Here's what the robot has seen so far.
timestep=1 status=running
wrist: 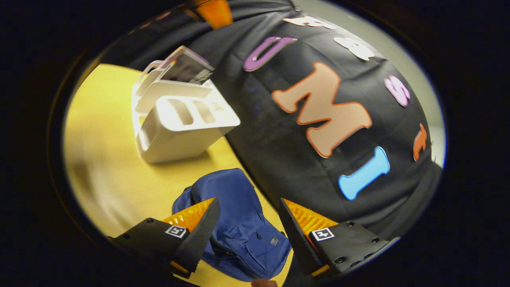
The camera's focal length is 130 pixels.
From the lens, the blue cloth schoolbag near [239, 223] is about 305 mm away.
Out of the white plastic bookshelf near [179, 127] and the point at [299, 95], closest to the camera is the white plastic bookshelf near [179, 127].
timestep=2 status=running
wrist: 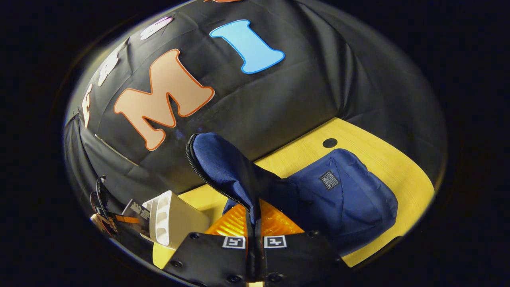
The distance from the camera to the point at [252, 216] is 98 mm.
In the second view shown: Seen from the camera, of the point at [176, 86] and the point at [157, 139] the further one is the point at [157, 139].
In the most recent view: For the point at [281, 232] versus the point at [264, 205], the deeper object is the point at [264, 205].
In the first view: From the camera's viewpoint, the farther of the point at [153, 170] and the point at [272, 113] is the point at [272, 113].
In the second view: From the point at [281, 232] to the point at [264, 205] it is 49 mm.
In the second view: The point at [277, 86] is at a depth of 383 mm.
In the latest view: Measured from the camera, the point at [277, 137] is 490 mm away.
